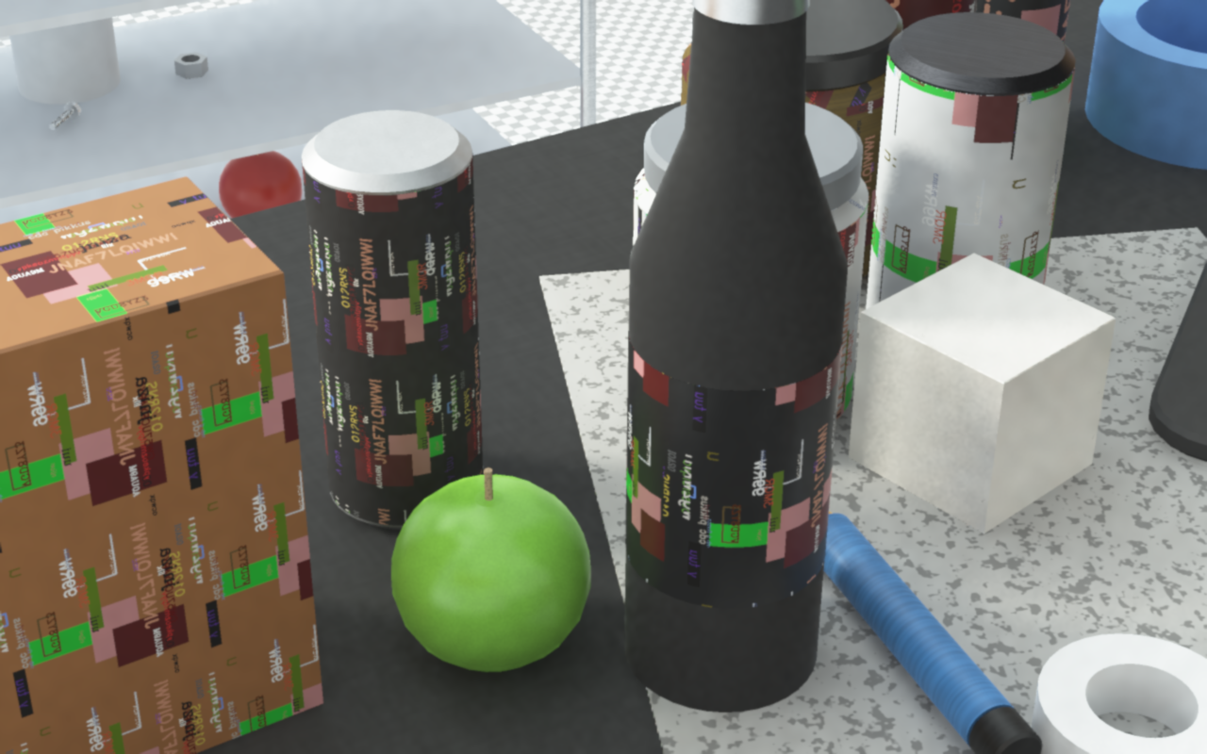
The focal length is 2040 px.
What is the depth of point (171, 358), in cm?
52.6
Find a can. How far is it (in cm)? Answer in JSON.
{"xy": [394, 309], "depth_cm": 63.6}
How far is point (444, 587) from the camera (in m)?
0.59
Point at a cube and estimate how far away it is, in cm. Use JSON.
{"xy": [979, 389], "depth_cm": 66.2}
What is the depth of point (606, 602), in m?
0.66
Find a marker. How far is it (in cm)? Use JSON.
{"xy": [924, 646], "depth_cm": 61.2}
